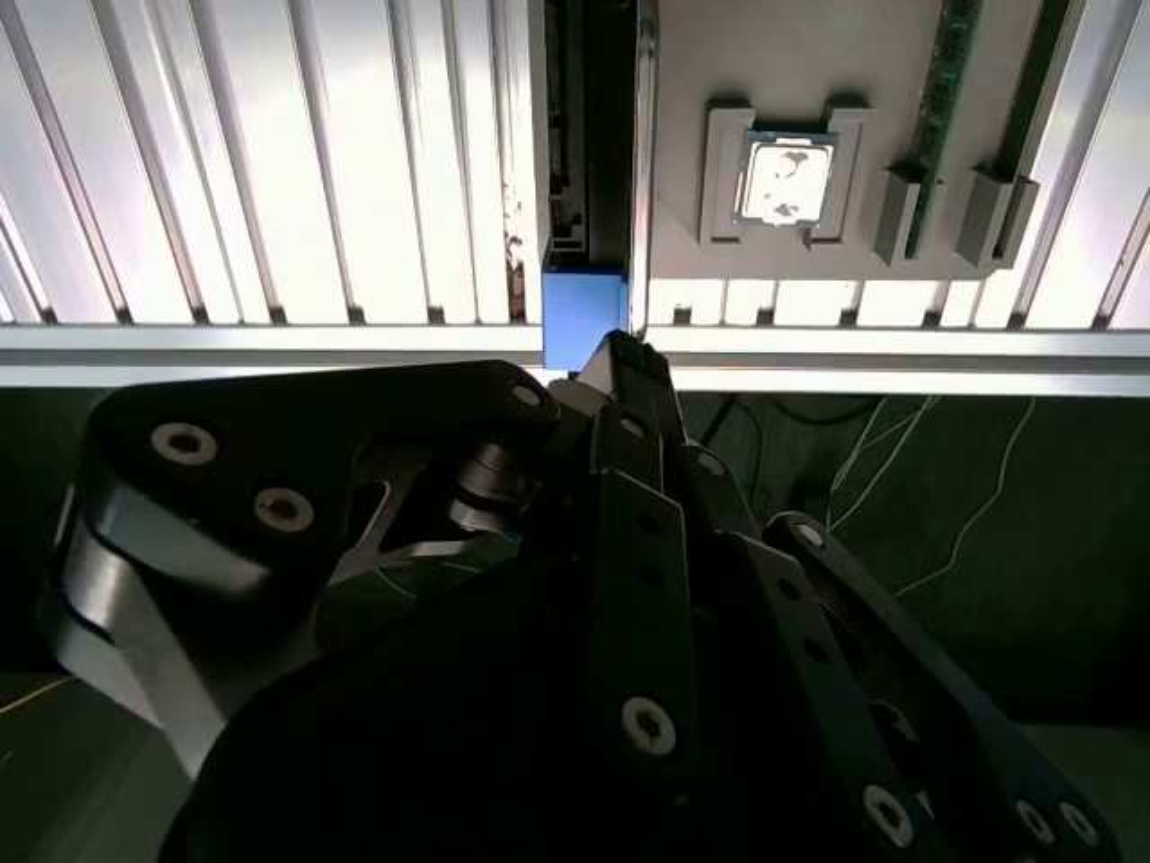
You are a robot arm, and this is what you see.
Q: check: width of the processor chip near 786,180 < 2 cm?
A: No
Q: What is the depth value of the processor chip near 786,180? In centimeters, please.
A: Around 28.8 cm
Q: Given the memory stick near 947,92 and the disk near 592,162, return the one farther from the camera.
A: The memory stick
